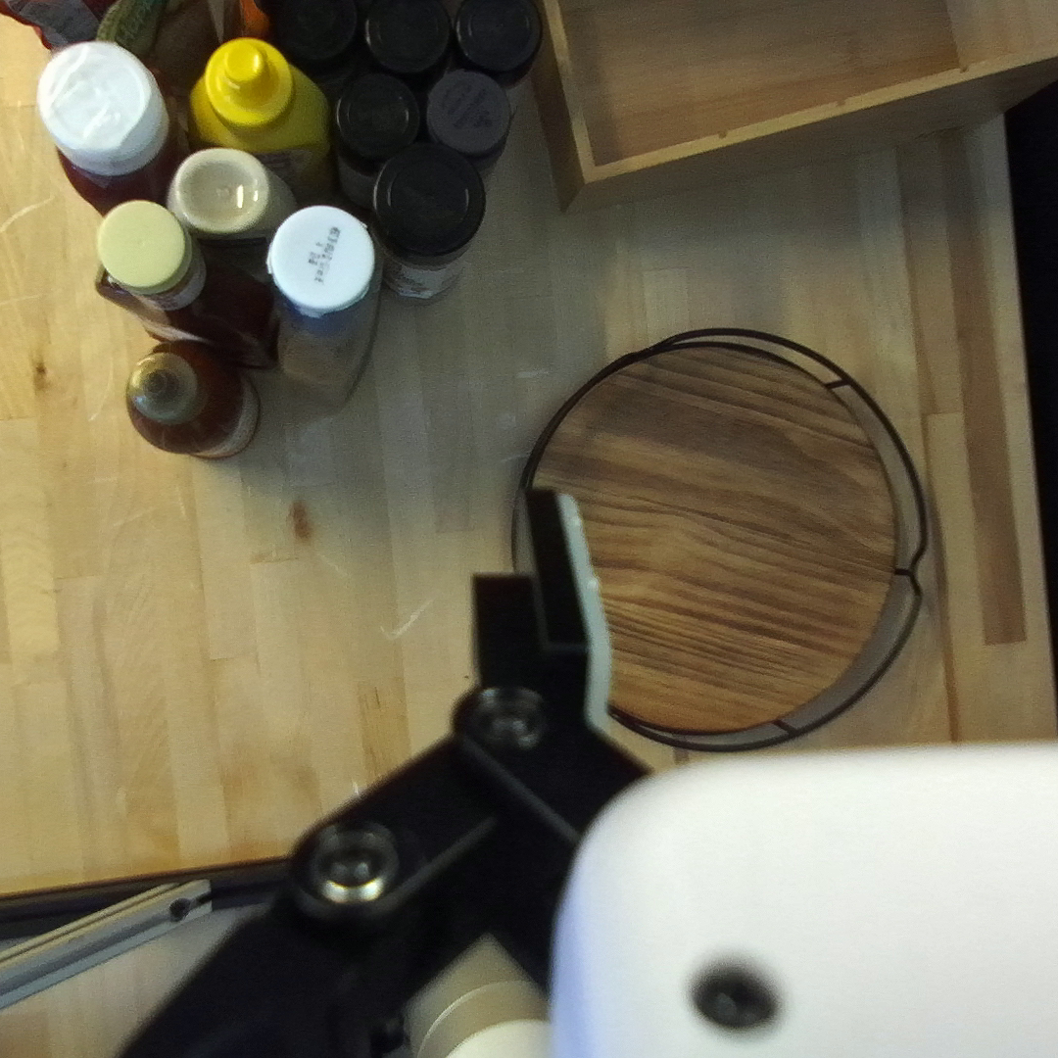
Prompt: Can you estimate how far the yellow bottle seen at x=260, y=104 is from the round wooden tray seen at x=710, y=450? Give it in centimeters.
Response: 31.4 centimeters

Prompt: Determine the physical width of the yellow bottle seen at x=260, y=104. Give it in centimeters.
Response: 4.4 centimeters

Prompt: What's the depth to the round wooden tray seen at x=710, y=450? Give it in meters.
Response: 0.608 meters

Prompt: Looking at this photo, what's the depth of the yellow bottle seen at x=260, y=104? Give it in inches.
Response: 18.7 inches

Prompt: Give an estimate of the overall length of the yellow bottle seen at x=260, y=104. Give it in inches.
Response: 2.8 inches

